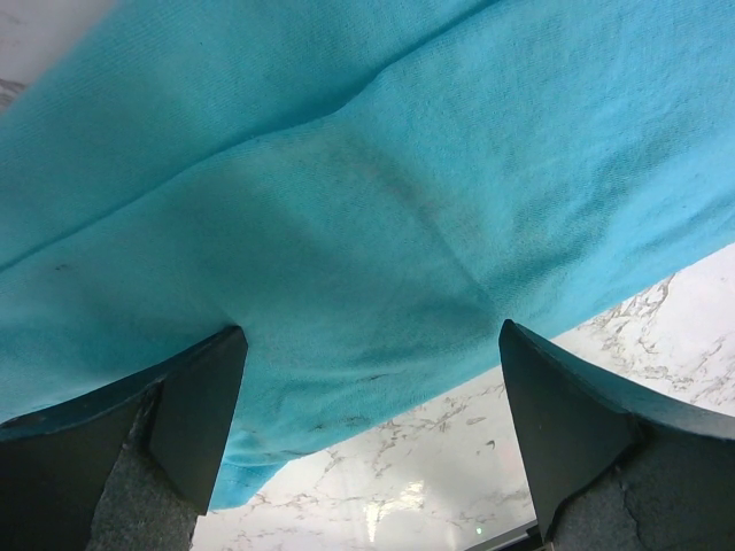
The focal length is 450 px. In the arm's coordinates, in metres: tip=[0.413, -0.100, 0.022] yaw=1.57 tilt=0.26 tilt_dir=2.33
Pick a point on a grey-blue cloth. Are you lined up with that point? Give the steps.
Grey-blue cloth: pixel (361, 183)
Spot straight below the gripper: (367, 327)
Error right in the image ≈ -0.001 m
Error up in the image ≈ 0.053 m
Image right, in the arm's axes = (cos(yaw), sin(yaw)) = (cos(1.57), sin(1.57)) = (0.001, 1.000)
Image up, in the arm's axes = (-sin(yaw), cos(yaw)) = (-1.000, 0.001)
Move = error right × image right + error up × image up = -0.001 × (0.001, 1.000) + 0.053 × (-1.000, 0.001) = (-0.053, -0.001) m
Goal = tip + move = (0.413, -0.100) + (-0.053, -0.001) = (0.360, -0.101) m
Length of the move = √((-0.053)² + (-0.001)²) = 0.053 m
Lined up (within 0.02 m)? 0.053 ≥ 0.02, so no
